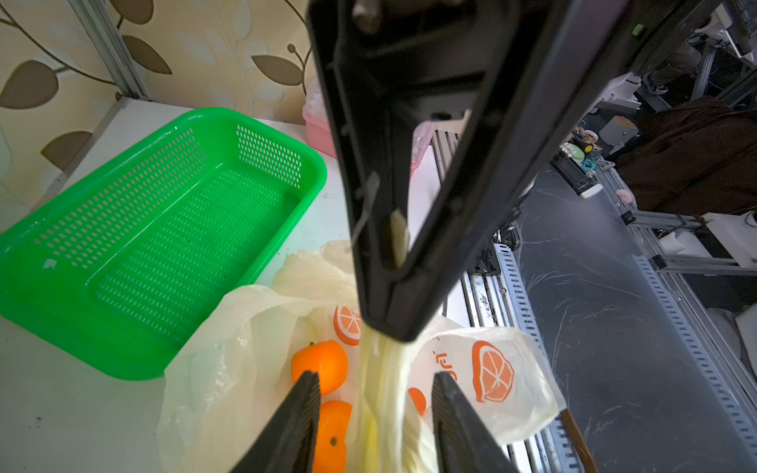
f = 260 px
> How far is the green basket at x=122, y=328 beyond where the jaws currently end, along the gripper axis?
0.198 m
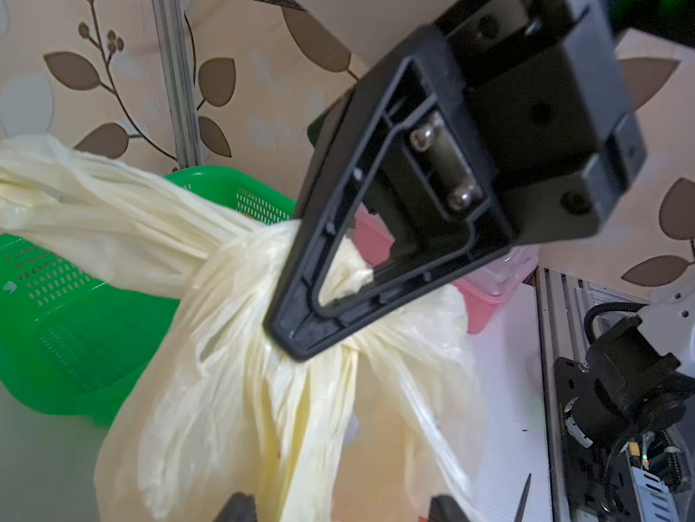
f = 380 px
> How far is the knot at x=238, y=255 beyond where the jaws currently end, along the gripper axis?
0.038 m
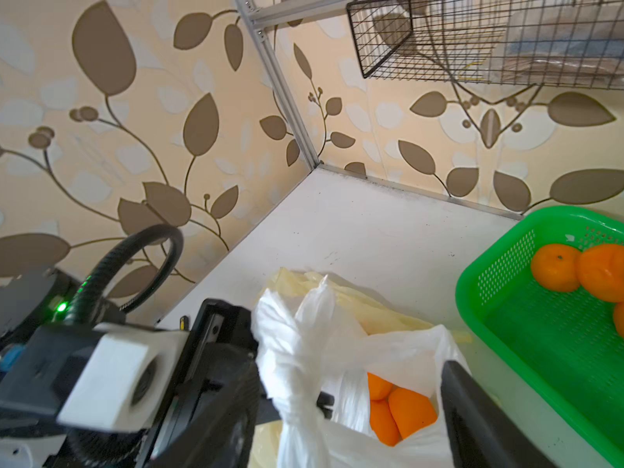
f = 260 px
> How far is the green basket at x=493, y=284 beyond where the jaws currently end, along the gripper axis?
0.295 m
